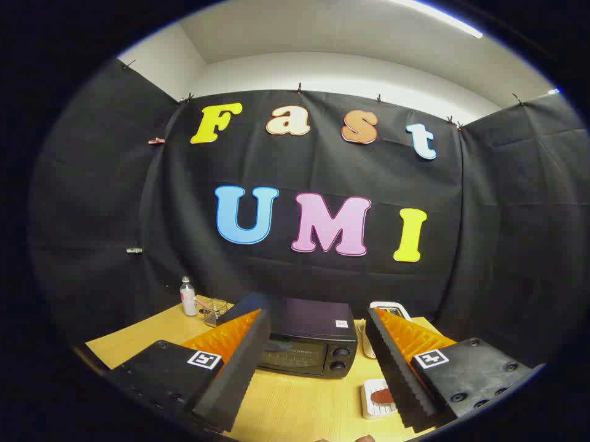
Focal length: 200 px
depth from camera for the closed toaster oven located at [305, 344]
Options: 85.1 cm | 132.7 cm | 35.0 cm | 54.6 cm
35.0 cm

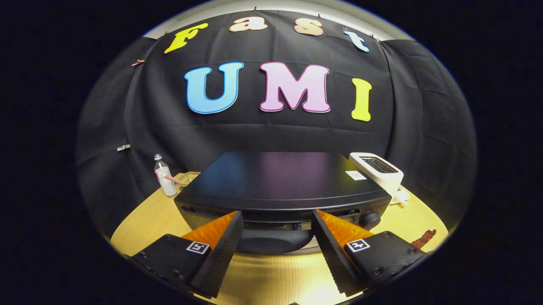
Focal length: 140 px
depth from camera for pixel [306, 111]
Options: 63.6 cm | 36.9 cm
63.6 cm

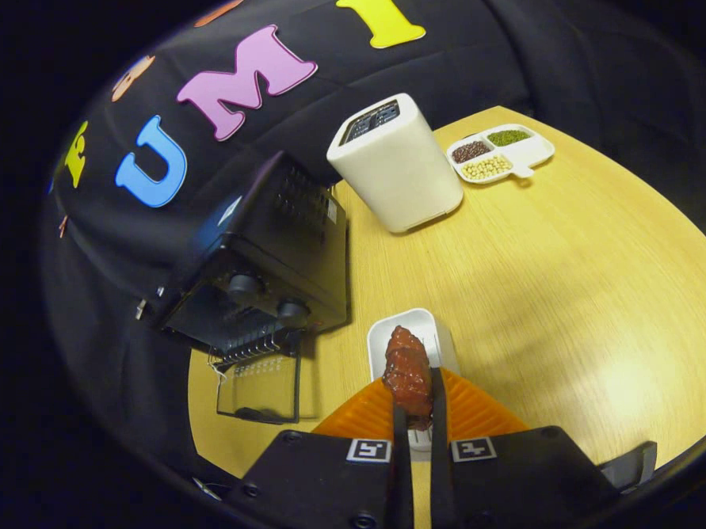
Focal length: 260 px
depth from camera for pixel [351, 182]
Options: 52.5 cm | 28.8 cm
28.8 cm

